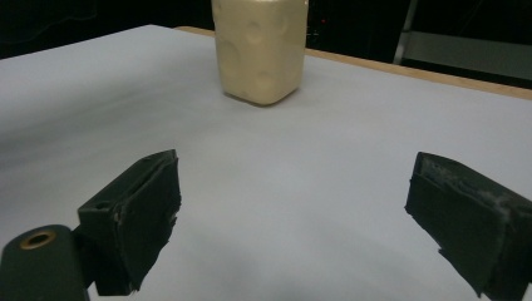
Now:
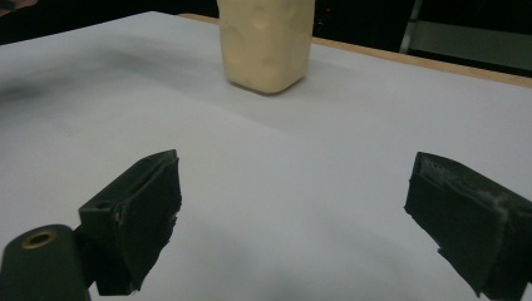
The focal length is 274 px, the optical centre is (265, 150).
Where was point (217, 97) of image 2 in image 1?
[214, 108]
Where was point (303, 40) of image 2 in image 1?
[296, 53]
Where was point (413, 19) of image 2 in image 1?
[406, 29]
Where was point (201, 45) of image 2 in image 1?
[198, 58]
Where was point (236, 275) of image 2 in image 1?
[232, 282]
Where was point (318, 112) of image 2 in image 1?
[312, 122]
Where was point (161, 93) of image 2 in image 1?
[159, 105]
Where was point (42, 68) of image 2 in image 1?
[42, 81]
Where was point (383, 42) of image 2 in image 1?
[377, 52]
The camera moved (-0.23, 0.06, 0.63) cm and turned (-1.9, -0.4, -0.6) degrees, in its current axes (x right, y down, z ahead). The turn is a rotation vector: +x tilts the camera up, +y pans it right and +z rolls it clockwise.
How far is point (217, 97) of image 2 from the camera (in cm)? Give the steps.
In image 1: (214, 108)
Lens distortion: small
Corrected for the turn = (214, 108) rotated by (1.9, 0.4, 0.6) degrees = (216, 98)
Parallax in x = 216 - 217 = -1 px, too small to triangulate
Estimated depth ≈ 30.4 cm
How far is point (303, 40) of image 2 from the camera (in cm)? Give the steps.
In image 1: (296, 53)
Lens distortion: small
Corrected for the turn = (296, 53) rotated by (1.9, 0.4, 0.6) degrees = (299, 43)
Parallax in x = 299 - 303 = -4 px, too small to triangulate
Estimated depth ≈ 29.2 cm
